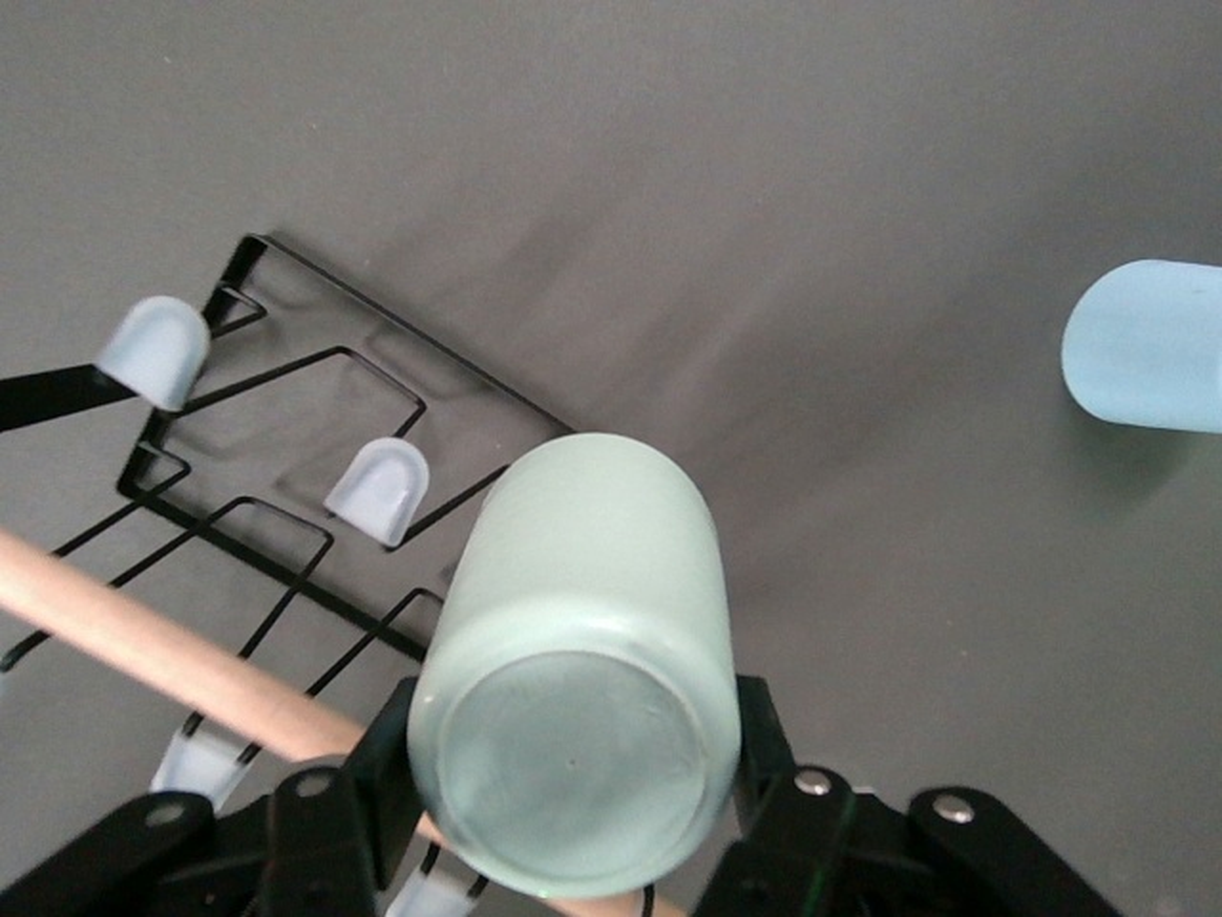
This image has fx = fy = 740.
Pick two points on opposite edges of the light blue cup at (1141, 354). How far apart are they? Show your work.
Actual span ~ 7.4 cm
Endpoints: (1141, 262), (1141, 425)
Span in the image = 425 - 262 = 163 px
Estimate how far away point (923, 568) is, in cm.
36.5
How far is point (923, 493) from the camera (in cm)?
35.6
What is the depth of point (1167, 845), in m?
0.41
